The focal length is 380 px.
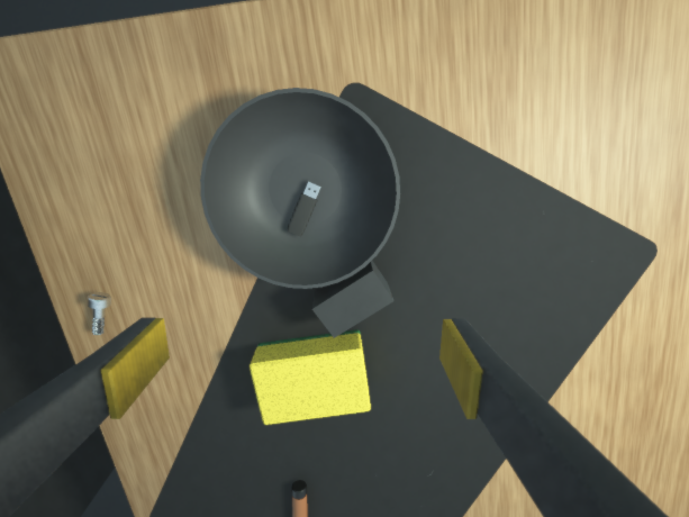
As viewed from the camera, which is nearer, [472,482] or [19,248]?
[472,482]

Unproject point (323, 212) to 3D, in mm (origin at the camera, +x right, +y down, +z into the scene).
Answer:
(-19, -42, 342)

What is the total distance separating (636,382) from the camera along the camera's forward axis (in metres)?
0.405

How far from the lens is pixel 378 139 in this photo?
28.9 centimetres

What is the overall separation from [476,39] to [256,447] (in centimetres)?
45.5

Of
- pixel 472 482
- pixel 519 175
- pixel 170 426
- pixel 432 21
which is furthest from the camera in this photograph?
pixel 472 482

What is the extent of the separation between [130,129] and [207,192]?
98 mm

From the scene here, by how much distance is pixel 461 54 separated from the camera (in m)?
0.310

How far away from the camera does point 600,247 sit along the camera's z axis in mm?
360

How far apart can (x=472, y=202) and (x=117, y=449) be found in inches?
17.99

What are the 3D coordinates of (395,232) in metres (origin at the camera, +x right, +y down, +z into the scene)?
(0.048, -0.025, 0.352)

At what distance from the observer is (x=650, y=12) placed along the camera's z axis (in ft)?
0.994

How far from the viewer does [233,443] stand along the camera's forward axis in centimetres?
41.8

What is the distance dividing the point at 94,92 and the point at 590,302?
49.4 centimetres

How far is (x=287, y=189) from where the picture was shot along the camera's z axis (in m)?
0.335

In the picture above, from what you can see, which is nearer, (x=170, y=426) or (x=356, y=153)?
(x=356, y=153)

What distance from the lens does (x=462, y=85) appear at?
1.039 feet
